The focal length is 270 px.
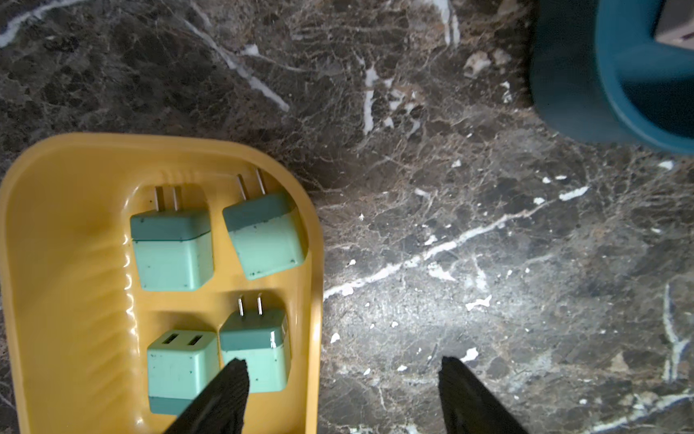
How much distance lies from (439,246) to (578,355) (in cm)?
12.7

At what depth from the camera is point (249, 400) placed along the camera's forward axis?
0.210m

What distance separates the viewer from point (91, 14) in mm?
174

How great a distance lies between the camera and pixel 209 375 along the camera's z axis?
0.186 meters

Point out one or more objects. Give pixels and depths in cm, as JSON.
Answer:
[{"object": "table", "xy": [505, 273], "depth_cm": 19.1}, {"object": "yellow tray", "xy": [62, 232], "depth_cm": 15.5}]

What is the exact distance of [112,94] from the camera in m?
0.181

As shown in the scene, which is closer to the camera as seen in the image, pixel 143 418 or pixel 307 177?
pixel 307 177

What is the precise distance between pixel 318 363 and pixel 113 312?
0.537 feet

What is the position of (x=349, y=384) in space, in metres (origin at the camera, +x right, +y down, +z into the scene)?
(0.002, 0.119, 0.206)

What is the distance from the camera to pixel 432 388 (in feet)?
0.673

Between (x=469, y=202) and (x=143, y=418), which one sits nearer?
(x=469, y=202)

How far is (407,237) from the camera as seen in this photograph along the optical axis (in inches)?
7.45

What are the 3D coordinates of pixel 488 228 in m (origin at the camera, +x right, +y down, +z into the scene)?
(0.096, 0.007, 0.187)

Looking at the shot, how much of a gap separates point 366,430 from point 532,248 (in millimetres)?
177

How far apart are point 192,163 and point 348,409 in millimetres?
202

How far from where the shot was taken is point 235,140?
0.183 meters

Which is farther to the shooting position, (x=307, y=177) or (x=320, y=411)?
(x=320, y=411)

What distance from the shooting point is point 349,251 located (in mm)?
192
